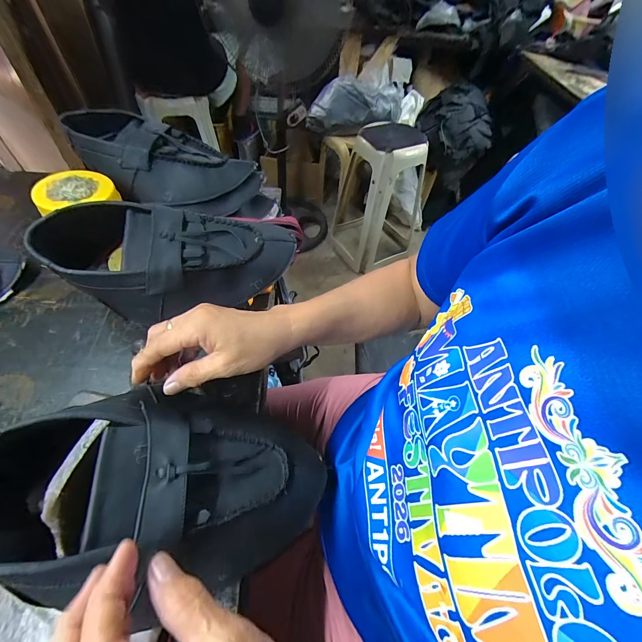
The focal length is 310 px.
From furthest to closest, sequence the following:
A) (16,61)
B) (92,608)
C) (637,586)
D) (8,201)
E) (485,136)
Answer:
(485,136) → (16,61) → (8,201) → (92,608) → (637,586)

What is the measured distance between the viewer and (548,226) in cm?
17.2

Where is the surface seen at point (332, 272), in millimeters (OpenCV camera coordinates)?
(61, -252, 1581)

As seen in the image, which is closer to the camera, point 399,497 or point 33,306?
point 399,497

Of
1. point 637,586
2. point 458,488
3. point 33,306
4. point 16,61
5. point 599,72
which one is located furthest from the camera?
point 599,72

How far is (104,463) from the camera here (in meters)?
0.219

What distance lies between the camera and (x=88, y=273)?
309 mm

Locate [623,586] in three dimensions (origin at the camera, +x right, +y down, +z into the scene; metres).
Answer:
(0.115, 0.101, 0.117)

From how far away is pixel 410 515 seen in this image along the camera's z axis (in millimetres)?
211

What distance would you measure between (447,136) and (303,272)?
33.97 inches

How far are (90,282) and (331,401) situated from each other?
0.351 metres

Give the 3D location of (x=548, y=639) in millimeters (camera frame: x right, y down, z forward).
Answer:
(97, 136, 131)

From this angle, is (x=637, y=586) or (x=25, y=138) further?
(x=25, y=138)

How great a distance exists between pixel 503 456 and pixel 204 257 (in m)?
0.329

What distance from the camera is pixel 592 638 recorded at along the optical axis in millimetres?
120

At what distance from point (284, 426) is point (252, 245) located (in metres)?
0.214

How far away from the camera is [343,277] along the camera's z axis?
5.343 feet

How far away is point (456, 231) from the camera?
28.6 centimetres

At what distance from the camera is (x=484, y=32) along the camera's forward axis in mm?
1258

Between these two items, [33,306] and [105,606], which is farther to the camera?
[33,306]

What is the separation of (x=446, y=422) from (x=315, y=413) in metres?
0.314

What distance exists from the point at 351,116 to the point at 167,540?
1.503 m

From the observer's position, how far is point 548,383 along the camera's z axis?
0.509ft
